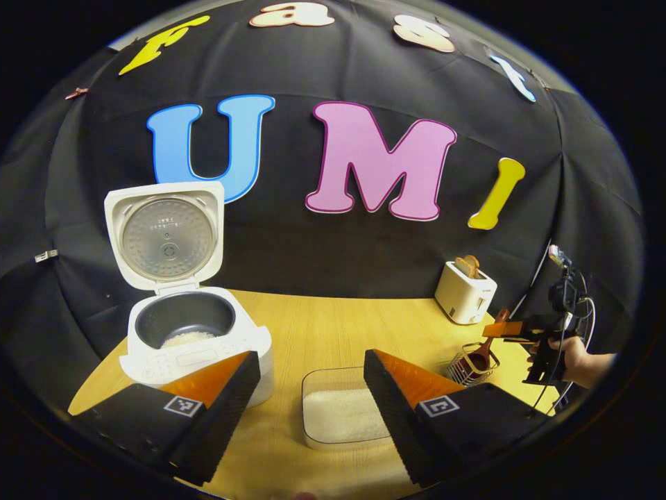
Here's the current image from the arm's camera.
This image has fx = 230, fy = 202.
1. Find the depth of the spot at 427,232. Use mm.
595
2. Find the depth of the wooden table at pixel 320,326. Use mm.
577
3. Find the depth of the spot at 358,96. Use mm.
380
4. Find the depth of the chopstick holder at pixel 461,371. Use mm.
343
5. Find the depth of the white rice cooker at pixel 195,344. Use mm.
225
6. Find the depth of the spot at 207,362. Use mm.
204
